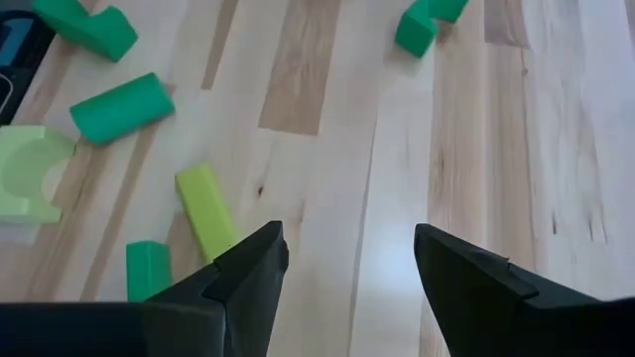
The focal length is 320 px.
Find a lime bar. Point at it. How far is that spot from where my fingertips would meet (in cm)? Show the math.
Where the fingertips would meet: at (353, 235), depth ≈ 10.9 cm
Lime bar: at (201, 197), depth ≈ 21.5 cm
Forward = object depth − fingertip depth = 21.5 − 10.9 = 10.6 cm
Right of the fingertips ≈ -9.1 cm
Down from the fingertips ≈ -0.7 cm
Straight-line distance = √(forward² + right² + down²) = √(10.6² + (-9.1)² + (-0.7)²) = 14.0 cm
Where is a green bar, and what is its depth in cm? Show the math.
Position in the image: (149, 272)
Opposite edges: (127, 272), (170, 270)
Span in the image = √((170 − 127)² + (272 − 270)²) = 43 px
True span ≈ 2.5 cm
Depth = focal length × true span ÷ span in the image = 320 × 2.5 ÷ 43 = 18.6 cm
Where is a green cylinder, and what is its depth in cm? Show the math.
Position in the image: (111, 114)
Opposite edges: (79, 129), (166, 90)
Span in the image = √((166 − 79)² + (129 − 90)²) = 95 px
True span ≈ 6.2 cm
Depth = focal length × true span ÷ span in the image = 320 × 6.2 ÷ 95 = 20.9 cm
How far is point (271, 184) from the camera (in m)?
0.234
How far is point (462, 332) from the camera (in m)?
0.077
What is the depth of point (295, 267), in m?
0.217
